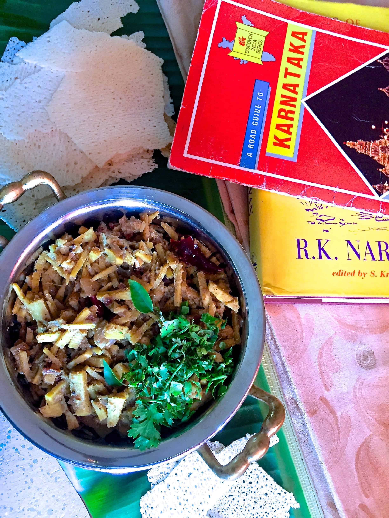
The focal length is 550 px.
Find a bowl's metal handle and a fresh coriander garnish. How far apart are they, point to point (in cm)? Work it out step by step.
Bowl's metal handle: pixel (253, 442), depth ≈ 34.3 cm
Fresh coriander garnish: pixel (175, 374), depth ≈ 32.6 cm
Gap in the image plane ≈ 6.7 cm
Depth gap = 34.3 − 32.6 = 1.7 cm
Straight-line distance = √(gap in the image plane² + depth gap²) = √(6.7² + 1.7²) = 6.9 cm
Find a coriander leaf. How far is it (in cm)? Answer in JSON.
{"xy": [144, 434], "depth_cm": 32.8}
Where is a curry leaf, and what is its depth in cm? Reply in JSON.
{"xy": [140, 297], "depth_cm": 33.2}
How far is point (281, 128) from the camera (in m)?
0.41
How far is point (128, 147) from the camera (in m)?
0.43
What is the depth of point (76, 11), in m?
0.44
